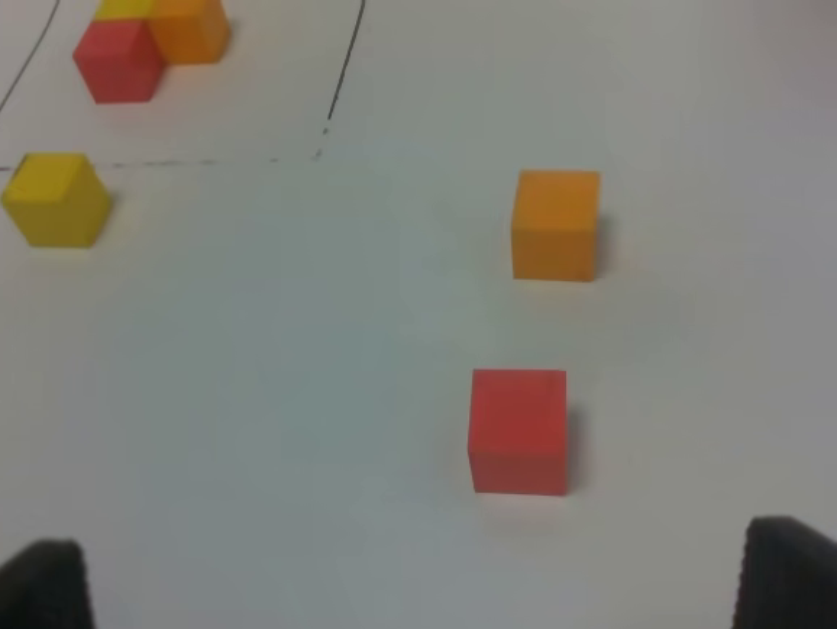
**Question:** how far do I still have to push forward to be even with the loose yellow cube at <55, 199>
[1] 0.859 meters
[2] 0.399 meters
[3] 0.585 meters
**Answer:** 2

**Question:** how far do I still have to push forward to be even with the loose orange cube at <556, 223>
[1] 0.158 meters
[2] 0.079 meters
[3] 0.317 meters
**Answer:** 3

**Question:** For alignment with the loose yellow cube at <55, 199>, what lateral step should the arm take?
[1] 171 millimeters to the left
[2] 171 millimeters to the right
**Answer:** 1

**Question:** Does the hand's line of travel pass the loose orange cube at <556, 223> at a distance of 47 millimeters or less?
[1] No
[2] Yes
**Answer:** 1

